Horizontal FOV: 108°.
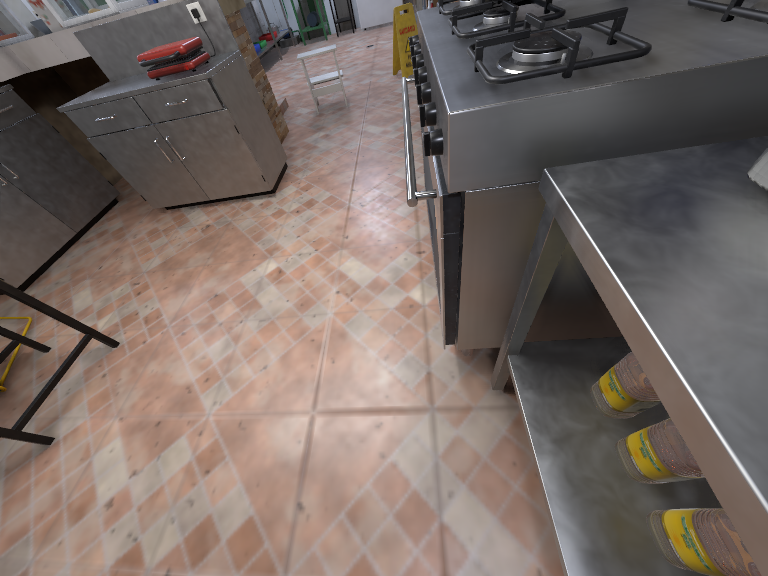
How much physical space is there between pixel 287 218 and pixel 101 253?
1434 millimetres

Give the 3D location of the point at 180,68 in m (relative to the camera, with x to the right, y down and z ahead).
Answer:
(-1.134, -1.224, 1.558)

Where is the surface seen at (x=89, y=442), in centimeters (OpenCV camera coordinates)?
(-118.9, 62.4, 112.9)

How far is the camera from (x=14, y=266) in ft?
5.99

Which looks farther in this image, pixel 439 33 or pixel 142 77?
pixel 142 77

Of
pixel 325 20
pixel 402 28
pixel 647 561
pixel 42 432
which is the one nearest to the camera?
pixel 647 561

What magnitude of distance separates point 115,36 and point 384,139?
6.064ft

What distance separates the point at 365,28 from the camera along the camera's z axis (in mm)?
5752

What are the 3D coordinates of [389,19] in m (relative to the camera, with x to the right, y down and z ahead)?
(0.110, -5.369, 5.589)

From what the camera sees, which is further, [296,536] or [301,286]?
[301,286]

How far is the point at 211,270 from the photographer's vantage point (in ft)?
5.54

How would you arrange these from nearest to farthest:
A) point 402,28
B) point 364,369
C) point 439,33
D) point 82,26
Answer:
point 439,33 → point 364,369 → point 82,26 → point 402,28

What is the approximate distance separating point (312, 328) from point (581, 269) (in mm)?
1040

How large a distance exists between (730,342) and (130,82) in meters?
2.77

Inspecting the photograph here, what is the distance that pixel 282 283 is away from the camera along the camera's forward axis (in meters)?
1.51

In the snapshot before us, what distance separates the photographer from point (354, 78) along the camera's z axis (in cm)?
371.5

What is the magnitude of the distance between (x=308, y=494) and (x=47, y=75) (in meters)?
3.93

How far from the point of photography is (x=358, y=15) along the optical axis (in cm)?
598.9

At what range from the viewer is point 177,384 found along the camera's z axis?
1227 millimetres

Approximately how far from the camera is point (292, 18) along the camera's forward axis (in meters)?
6.05

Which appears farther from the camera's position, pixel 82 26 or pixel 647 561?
pixel 82 26

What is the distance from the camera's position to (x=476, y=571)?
71.7 centimetres

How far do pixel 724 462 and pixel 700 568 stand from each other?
466mm
